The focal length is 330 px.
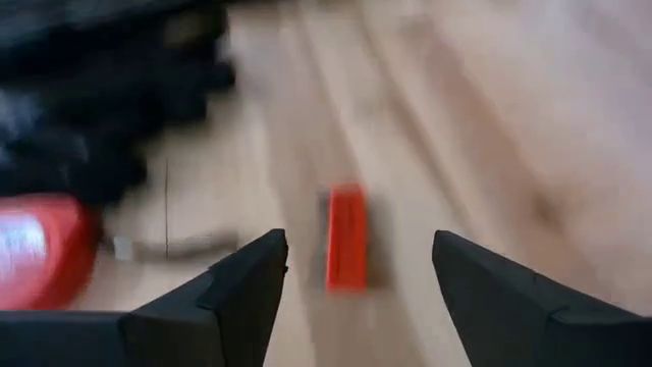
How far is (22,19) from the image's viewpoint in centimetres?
20.5

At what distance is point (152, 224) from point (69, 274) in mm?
41

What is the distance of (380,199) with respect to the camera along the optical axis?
169 mm

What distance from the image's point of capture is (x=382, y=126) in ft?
0.62

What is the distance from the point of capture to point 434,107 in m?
0.19

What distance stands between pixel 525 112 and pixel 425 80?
0.196 ft

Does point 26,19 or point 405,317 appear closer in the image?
point 405,317

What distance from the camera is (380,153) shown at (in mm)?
182

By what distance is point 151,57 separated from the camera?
0.20 metres

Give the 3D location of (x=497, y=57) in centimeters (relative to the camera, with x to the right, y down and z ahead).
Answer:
(10.6, -8.1, 20.6)

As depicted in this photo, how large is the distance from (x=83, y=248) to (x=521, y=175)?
0.22 metres

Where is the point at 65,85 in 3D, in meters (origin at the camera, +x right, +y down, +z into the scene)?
(-0.152, -0.058, 0.188)

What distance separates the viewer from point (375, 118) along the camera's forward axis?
19.3 cm

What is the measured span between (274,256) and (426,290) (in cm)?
8.6

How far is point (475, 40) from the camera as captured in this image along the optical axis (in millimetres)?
215

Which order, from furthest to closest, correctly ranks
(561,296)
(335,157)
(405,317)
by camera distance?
(335,157) > (405,317) > (561,296)

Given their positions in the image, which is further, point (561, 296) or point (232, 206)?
point (232, 206)

